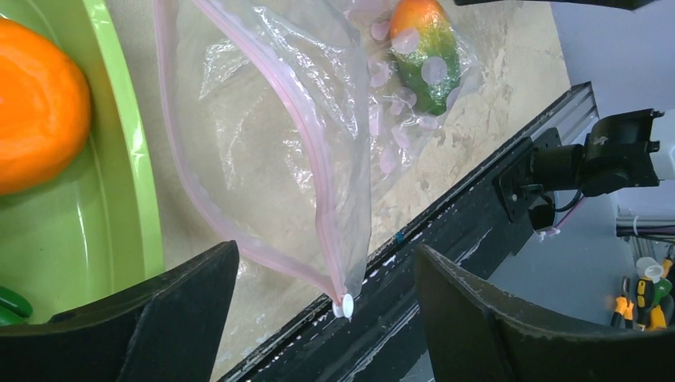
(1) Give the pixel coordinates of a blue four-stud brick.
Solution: No blue four-stud brick in view, so I can't say.
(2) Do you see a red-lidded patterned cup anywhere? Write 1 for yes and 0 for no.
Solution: 0
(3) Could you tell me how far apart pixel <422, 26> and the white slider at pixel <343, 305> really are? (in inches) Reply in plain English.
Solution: The estimated distance from the white slider at pixel <343, 305> to pixel <422, 26> is 10.2 inches.
